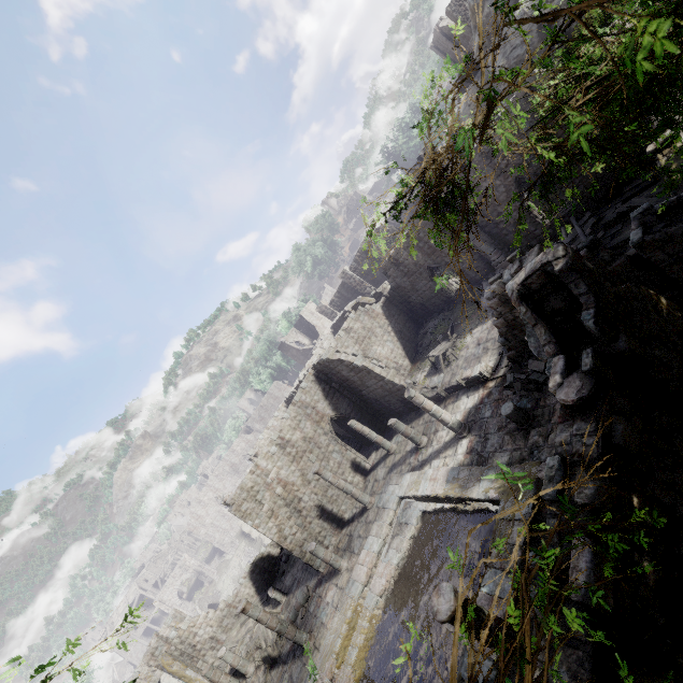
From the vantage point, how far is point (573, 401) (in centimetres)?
501

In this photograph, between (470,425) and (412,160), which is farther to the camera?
(412,160)

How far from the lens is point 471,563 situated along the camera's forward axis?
37.5 ft

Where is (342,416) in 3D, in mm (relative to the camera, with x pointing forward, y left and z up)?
(24411, -78, -5354)

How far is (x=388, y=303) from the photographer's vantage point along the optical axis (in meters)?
29.8

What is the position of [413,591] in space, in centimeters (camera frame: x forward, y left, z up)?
(1309, -275, -951)

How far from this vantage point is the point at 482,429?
48.5ft

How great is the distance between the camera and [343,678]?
13.6 m

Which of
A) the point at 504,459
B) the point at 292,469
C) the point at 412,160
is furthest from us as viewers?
the point at 412,160

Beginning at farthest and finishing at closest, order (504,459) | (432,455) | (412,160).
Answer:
1. (412,160)
2. (432,455)
3. (504,459)

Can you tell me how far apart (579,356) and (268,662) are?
2289 centimetres

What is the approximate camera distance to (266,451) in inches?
855

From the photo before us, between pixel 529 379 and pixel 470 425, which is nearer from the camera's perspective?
pixel 529 379

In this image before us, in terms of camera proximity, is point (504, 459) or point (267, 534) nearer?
point (504, 459)

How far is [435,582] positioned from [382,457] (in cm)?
1031

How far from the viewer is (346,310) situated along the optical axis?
33.8 meters

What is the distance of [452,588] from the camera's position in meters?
5.93

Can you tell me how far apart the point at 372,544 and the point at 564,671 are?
1454cm

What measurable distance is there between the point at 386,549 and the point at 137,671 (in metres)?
29.9

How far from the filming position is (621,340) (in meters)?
5.03

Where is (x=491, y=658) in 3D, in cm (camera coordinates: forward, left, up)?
(838, -365, -775)

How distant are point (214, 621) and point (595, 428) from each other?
30791 millimetres

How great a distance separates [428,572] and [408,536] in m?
2.54
